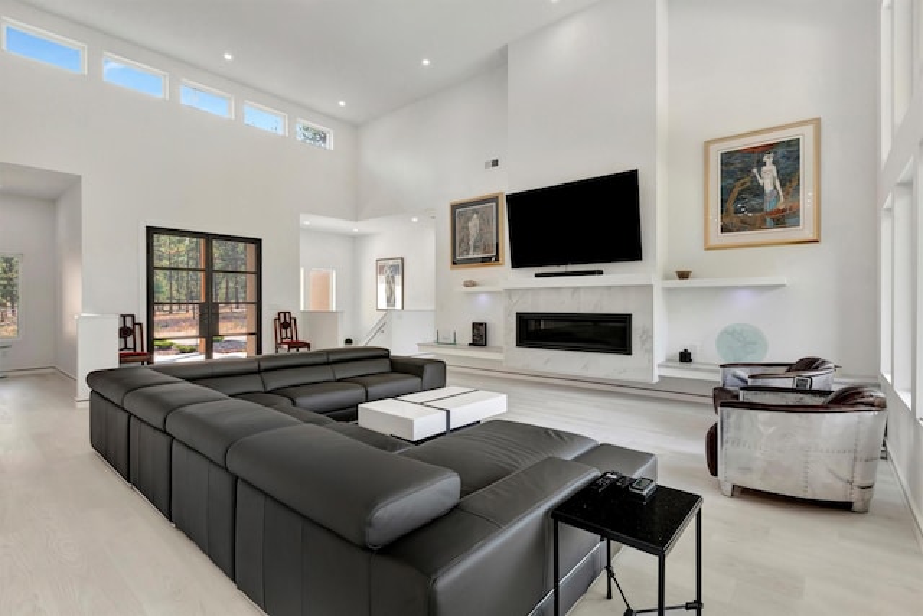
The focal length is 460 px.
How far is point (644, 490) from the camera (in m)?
1.649
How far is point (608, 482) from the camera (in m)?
1.773
